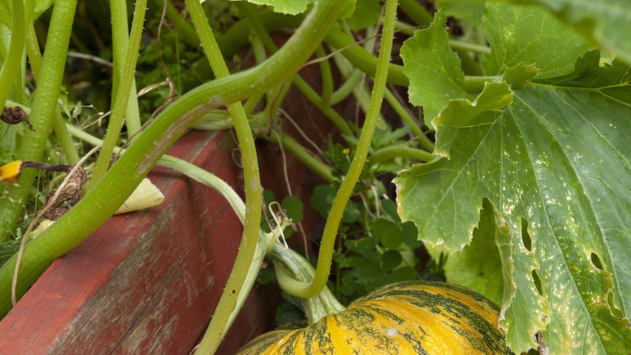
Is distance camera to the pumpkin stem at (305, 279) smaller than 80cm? no
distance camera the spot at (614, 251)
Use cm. 98.9cm
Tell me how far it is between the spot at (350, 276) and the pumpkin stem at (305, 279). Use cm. 17.0cm
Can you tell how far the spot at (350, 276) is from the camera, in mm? 1247mm
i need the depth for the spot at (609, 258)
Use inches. 38.8in
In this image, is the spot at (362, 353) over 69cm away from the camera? yes
